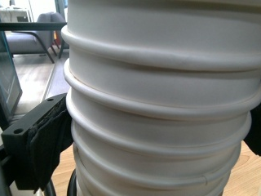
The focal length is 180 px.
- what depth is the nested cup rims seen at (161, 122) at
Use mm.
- 49mm.
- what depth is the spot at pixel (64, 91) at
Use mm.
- 2060mm.
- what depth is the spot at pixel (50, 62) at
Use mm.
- 3048mm.
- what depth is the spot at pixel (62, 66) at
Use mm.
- 2865mm.
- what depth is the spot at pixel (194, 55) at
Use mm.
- 41mm.
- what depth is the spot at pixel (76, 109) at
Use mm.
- 63mm.
